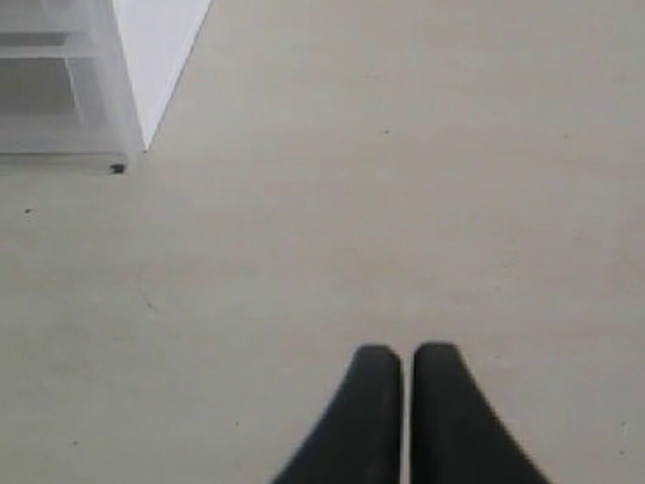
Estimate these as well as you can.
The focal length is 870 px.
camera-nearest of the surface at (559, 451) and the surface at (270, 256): The surface at (559, 451)
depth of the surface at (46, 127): 48.5 cm
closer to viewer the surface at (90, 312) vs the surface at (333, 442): The surface at (333, 442)
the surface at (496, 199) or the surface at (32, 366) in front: The surface at (32, 366)
